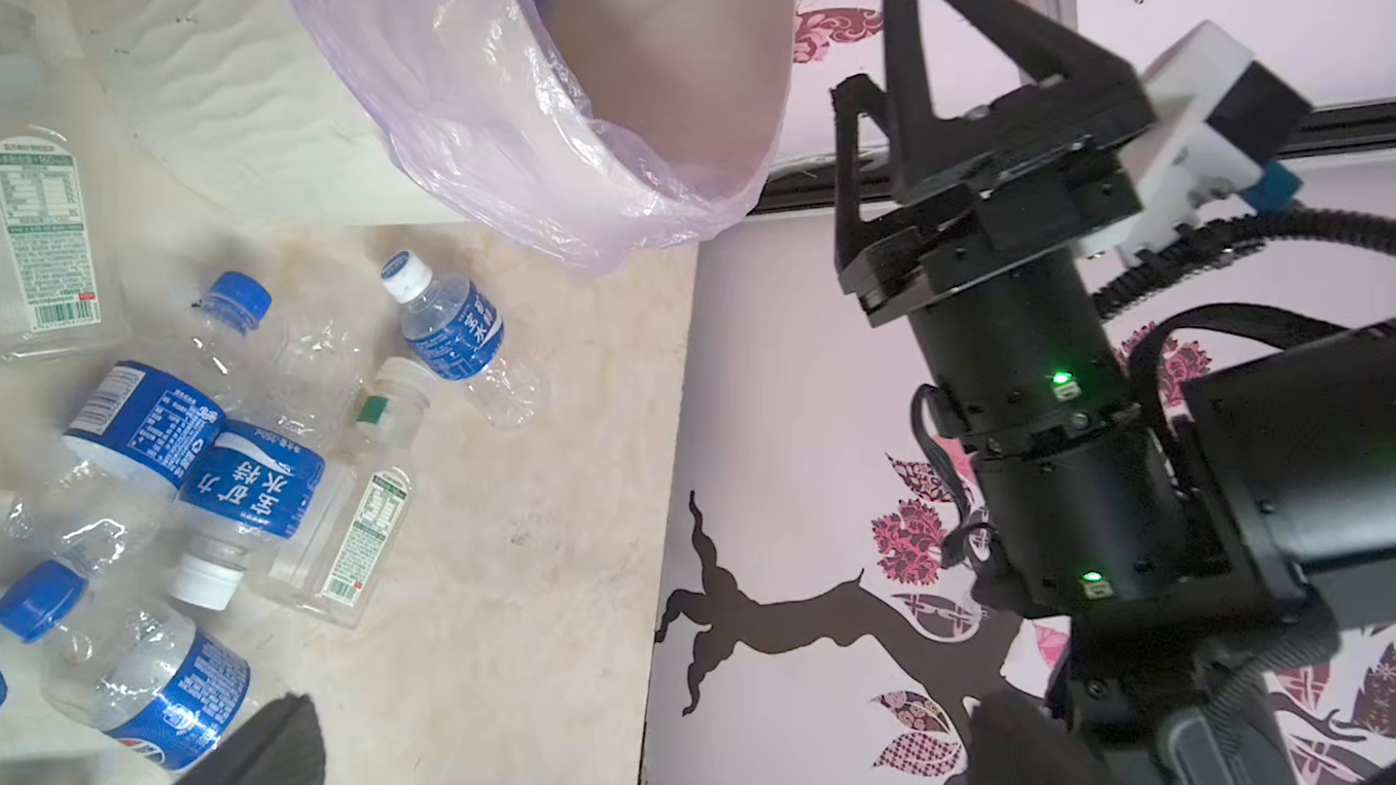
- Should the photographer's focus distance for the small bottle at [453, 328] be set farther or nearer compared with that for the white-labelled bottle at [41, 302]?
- farther
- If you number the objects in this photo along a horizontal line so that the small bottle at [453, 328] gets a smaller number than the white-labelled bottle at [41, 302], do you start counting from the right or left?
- right
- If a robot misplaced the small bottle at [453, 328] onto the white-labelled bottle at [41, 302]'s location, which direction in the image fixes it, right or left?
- right
